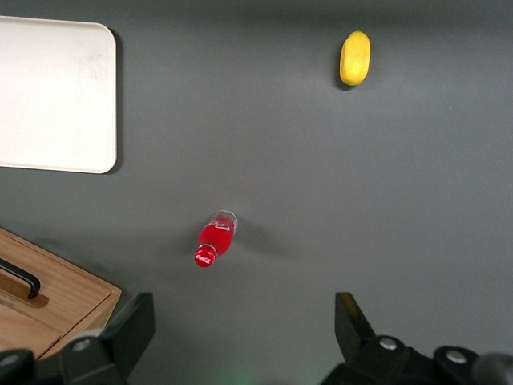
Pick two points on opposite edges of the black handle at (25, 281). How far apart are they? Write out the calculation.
True size ≈ 7.8 cm
Opposite edges: (7, 261), (37, 294)
Apparent size = sqrt((37 - 7)^2 + (294 - 261)^2) = 45 px
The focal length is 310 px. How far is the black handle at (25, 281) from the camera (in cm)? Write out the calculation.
Depth = focal length * true size / apparent size = 310 * 7.8 / 45 = 53.7 cm
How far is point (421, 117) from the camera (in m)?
0.578
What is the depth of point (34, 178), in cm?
60.3
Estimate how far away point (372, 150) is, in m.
0.588
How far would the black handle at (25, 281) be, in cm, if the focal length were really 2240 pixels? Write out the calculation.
Depth = focal length * true size / apparent size = 2240 * 7.8 / 45 = 388.3 cm
